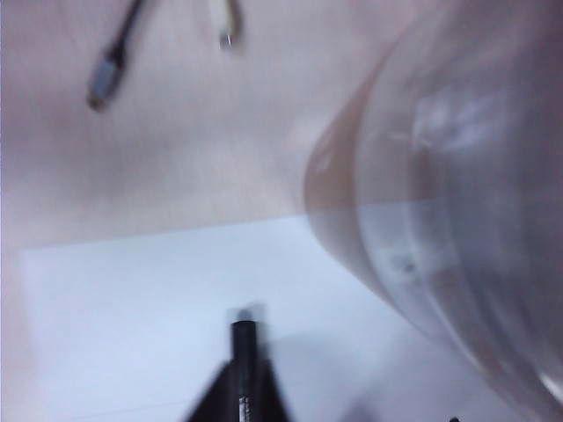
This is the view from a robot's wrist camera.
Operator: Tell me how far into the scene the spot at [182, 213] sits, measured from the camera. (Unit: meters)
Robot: 0.230 meters
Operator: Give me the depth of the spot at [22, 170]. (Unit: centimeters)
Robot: 22.3 centimeters
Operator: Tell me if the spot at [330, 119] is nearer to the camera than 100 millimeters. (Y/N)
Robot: N
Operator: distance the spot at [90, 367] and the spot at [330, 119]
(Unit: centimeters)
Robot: 20.0 centimeters
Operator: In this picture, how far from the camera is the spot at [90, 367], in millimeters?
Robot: 233 millimeters
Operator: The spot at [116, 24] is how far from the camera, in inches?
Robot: 8.7 inches
